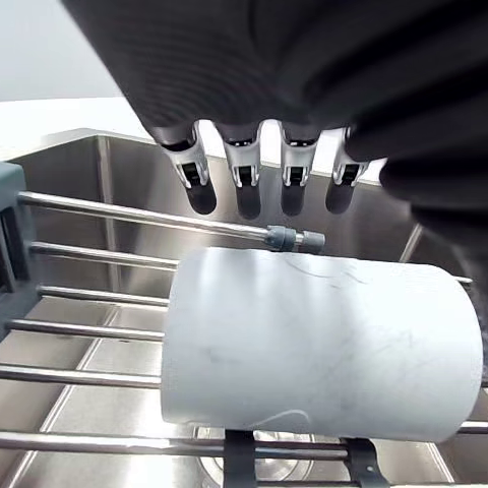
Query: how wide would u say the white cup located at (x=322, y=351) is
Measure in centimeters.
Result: 6.6 centimeters
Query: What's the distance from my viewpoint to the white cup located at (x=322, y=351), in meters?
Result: 0.103 meters
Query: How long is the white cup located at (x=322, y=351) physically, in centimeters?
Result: 11.3 centimeters
